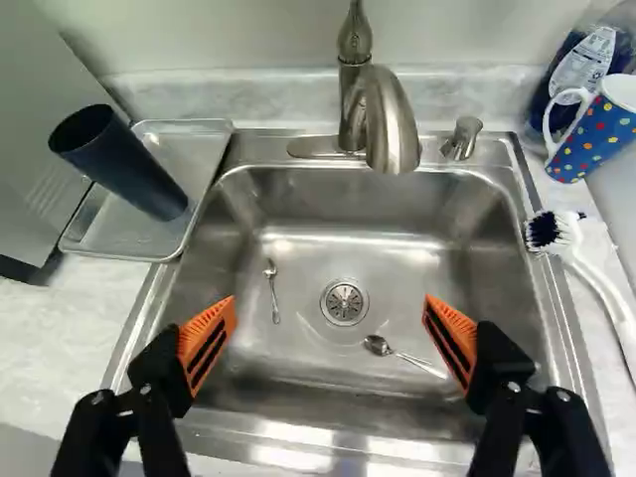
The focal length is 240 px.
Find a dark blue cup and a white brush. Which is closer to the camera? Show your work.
Dark blue cup: at (100, 136), depth ≈ 27.6 cm
White brush: at (553, 233), depth ≈ 31.0 cm
Depths: 27.6 < 31.0
Closer: dark blue cup
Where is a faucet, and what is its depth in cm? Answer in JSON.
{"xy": [376, 113], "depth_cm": 21.7}
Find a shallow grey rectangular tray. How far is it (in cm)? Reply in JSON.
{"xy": [106, 228], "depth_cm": 42.7}
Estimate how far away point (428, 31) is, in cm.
37.5
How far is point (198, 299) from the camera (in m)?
0.422
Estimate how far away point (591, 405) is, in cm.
26.2
